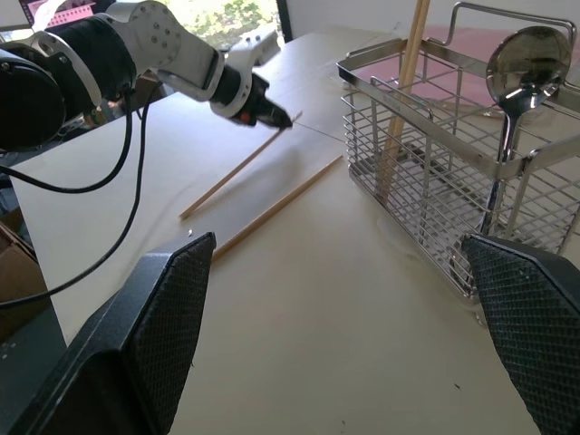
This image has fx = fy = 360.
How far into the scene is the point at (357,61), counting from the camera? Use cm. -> The distance from the camera to the point at (357,61) is 32.9 centimeters.
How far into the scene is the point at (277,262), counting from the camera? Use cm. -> The distance from the camera to the point at (277,262) is 34.9 centimeters.
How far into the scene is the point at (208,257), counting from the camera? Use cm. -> The distance from the camera to the point at (208,257) is 9.6 centimeters.
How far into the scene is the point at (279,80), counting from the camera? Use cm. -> The distance from the camera to the point at (279,80) is 70.2 centimeters.
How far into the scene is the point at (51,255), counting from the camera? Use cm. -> The distance from the camera to the point at (51,255) is 42.5 centimeters.
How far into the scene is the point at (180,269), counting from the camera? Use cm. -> The distance from the camera to the point at (180,269) is 7.6 centimeters.
